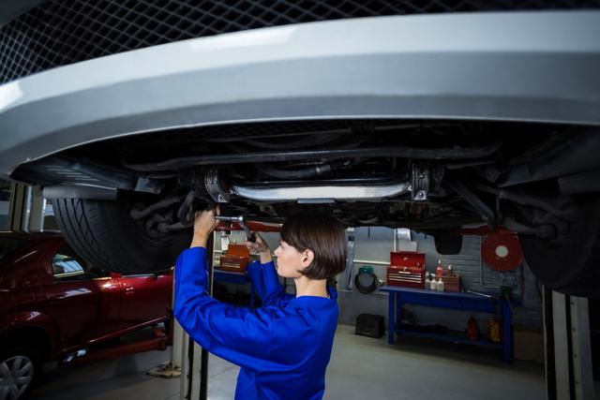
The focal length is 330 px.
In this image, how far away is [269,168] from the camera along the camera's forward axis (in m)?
1.07

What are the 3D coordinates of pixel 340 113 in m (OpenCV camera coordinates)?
(0.06, -0.12, 0.46)

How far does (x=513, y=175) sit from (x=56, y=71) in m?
1.01

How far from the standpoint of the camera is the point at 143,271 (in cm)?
143

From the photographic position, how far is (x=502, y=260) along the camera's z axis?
167 inches

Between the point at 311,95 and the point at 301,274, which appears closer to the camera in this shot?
the point at 311,95

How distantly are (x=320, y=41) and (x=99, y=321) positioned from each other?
10.9ft

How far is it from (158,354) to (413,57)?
4.24m

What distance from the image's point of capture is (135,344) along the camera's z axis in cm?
324

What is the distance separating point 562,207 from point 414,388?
112 inches

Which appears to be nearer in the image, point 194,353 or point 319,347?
point 319,347

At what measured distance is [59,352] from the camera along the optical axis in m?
2.60

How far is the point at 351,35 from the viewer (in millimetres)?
389

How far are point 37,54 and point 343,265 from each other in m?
1.00

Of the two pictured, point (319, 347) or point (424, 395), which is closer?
point (319, 347)

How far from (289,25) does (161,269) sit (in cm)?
136

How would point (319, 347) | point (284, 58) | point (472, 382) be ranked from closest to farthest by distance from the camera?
1. point (284, 58)
2. point (319, 347)
3. point (472, 382)

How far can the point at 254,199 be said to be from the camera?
3.53 feet

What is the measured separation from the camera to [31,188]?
429cm

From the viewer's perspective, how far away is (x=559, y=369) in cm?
212

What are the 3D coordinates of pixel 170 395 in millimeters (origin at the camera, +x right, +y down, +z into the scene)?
(-1091, 1647, 2803)

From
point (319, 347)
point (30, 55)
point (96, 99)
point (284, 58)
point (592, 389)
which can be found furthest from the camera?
point (592, 389)

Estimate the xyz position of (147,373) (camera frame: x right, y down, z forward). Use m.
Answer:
(-1.45, 1.65, 3.18)
